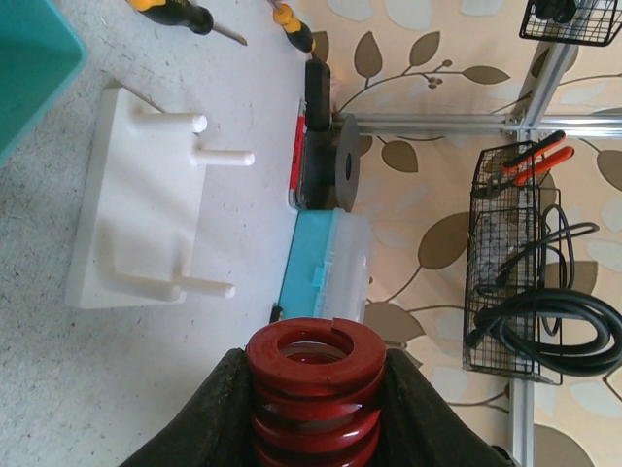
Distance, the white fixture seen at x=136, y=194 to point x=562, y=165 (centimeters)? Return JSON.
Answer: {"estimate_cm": 78.4}
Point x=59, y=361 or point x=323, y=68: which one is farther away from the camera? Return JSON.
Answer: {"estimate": "point x=323, y=68"}
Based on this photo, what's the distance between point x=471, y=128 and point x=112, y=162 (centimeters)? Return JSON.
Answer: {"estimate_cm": 74.3}
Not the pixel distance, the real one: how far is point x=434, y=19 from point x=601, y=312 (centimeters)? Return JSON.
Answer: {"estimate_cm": 50.4}
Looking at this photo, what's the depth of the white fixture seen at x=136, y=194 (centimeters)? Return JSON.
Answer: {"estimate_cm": 29.5}
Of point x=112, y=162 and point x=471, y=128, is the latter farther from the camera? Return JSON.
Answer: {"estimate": true}
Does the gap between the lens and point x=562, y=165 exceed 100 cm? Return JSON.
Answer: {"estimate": false}
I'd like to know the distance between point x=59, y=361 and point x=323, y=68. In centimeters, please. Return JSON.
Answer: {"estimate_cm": 59.7}
